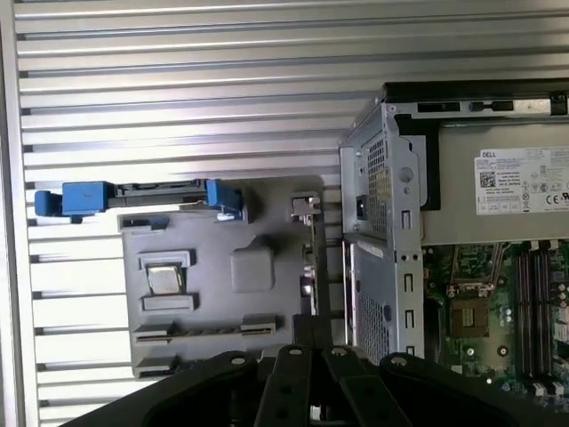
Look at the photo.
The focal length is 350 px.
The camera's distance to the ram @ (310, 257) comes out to 30 centimeters.
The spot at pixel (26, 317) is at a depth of 38 centimeters.
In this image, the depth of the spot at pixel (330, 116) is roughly 38 centimeters.
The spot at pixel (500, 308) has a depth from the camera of 37 centimeters.
